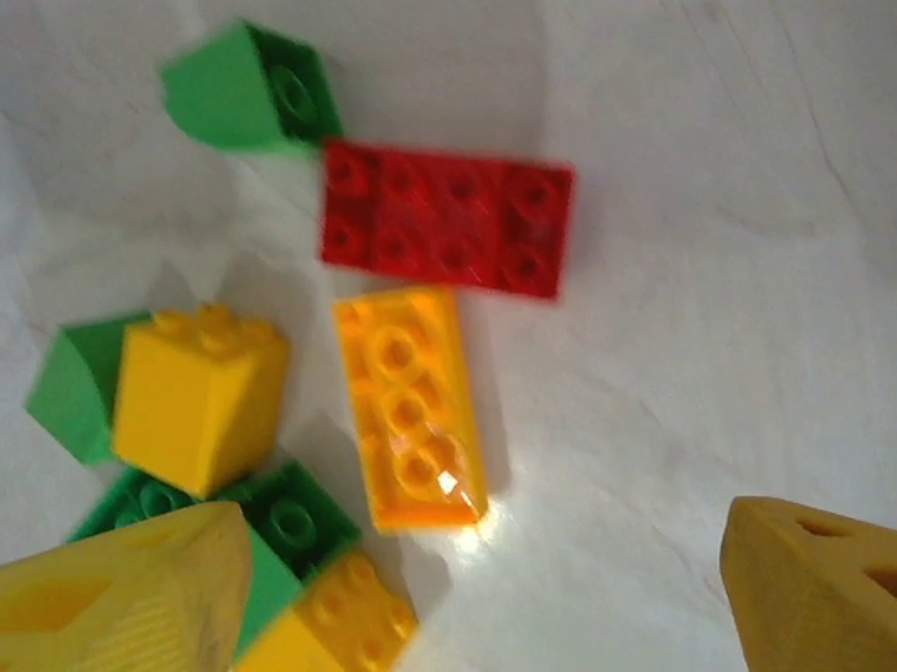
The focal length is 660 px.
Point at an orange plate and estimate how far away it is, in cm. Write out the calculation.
Position in the image: (406, 404)
Opposite edges: (392, 290), (434, 528)
Span in pixels = √((434 − 392)² + (528 − 290)²) = 242 px
True span ≈ 6.4 cm
Distance = focal length × true span / span in pixels = 660 × 6.4 / 242 = 17.5 cm
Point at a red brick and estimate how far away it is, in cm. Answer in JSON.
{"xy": [448, 217], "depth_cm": 15.4}
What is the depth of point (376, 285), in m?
0.19
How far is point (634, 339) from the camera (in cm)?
16.4
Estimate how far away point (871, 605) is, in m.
0.06
